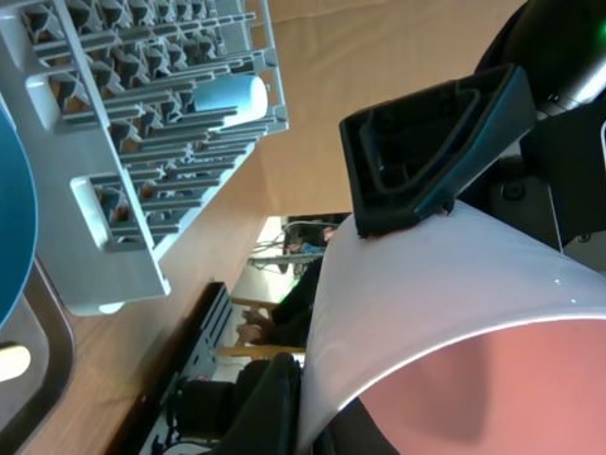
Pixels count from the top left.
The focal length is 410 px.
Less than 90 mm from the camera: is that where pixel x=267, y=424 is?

yes

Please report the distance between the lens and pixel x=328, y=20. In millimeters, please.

~737 mm

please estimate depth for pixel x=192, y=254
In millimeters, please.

~574 mm

